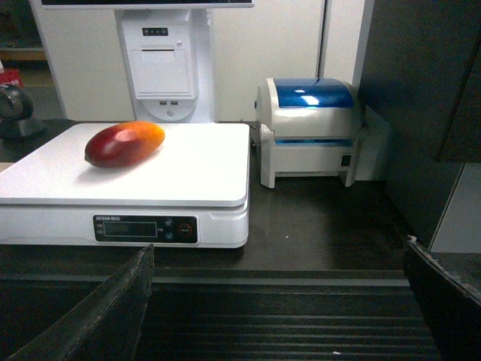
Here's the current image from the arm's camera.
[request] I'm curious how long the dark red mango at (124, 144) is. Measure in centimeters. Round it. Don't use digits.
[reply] eleven centimetres
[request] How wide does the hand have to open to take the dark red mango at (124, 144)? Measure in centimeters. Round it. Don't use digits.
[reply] six centimetres
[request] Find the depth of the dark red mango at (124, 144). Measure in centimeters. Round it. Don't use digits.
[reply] forty-one centimetres
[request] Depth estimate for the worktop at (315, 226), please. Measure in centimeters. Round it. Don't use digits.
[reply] forty-six centimetres
